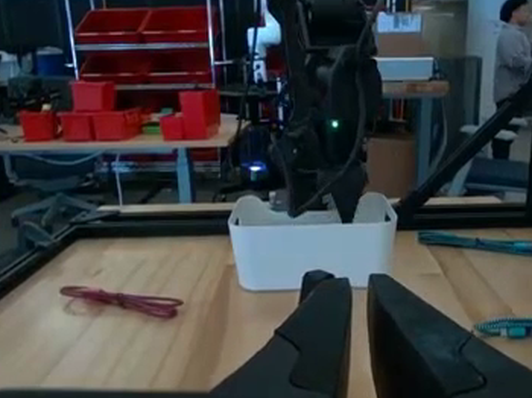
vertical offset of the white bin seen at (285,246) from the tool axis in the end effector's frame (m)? Down by 0.164 m
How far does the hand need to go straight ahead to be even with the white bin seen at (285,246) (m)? 0.409 m
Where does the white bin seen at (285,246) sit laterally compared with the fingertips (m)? Left by 0.052 m
